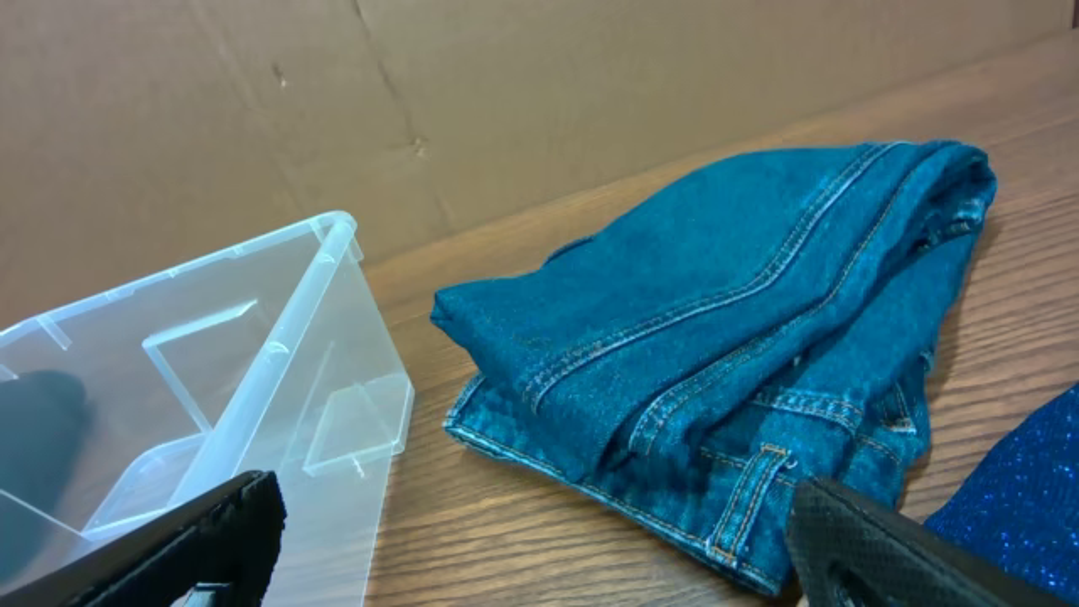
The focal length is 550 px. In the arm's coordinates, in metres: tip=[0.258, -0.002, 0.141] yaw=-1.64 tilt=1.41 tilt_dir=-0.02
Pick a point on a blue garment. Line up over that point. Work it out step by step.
Blue garment: pixel (1009, 516)
Where the gripper would land: below the image
Gap right in the image: about 0.127 m
Gap up in the image: about 0.053 m
Image right, in the arm's axes = (cos(yaw), sin(yaw)) = (cos(-1.64), sin(-1.64)) = (-0.069, -0.998)
Image up, in the arm's axes = (-sin(yaw), cos(yaw)) = (0.998, -0.069)
Move = gap right * image right + gap up * image up = 0.127 * (-0.069, -0.998) + 0.053 * (0.998, -0.069) = (0.044, -0.130) m
Goal = tip + move = (0.258, -0.002) + (0.044, -0.130) = (0.302, -0.132) m
Length of the move = sqrt(0.044^2 + (-0.130)^2) = 0.137 m
Already lined up (within 0.02 m)? 0.137 >= 0.02, so no
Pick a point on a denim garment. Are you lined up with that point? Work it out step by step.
Denim garment: pixel (702, 356)
Where the gripper would land: below the image
Gap right in the image: about 0.047 m
Gap up in the image: about 0.133 m
Image right, in the arm's axes = (cos(yaw), sin(yaw)) = (cos(-1.64), sin(-1.64)) = (-0.069, -0.998)
Image up, in the arm's axes = (-sin(yaw), cos(yaw)) = (0.998, -0.069)
Move = gap right * image right + gap up * image up = 0.047 * (-0.069, -0.998) + 0.133 * (0.998, -0.069) = (0.129, -0.056) m
Goal = tip + move = (0.258, -0.002) + (0.129, -0.056) = (0.387, -0.058) m
Length of the move = sqrt(0.129^2 + (-0.056)^2) = 0.141 m
Lined up (within 0.02 m)? 0.141 >= 0.02, so no
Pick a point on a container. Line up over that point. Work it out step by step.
Container: pixel (220, 371)
Where the gripper would land: below the image
Gap right in the image: about -0.276 m
Gap up in the image: about 0.236 m
Image right, in the arm's axes = (cos(yaw), sin(yaw)) = (cos(-1.64), sin(-1.64)) = (-0.069, -0.998)
Image up, in the arm's axes = (-sin(yaw), cos(yaw)) = (0.998, -0.069)
Move = gap right * image right + gap up * image up = -0.276 * (-0.069, -0.998) + 0.236 * (0.998, -0.069) = (0.255, 0.259) m
Goal = tip + move = (0.258, -0.002) + (0.255, 0.259) = (0.513, 0.257) m
Length of the move = sqrt(0.255^2 + 0.259^2) = 0.363 m
Already lined up (within 0.02 m)? 0.363 >= 0.02, so no
